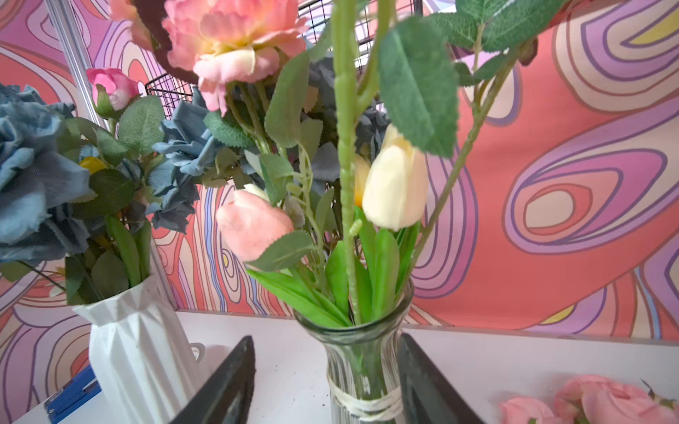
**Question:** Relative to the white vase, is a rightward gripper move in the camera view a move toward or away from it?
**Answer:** Away from

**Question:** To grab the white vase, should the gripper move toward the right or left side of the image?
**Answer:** Left

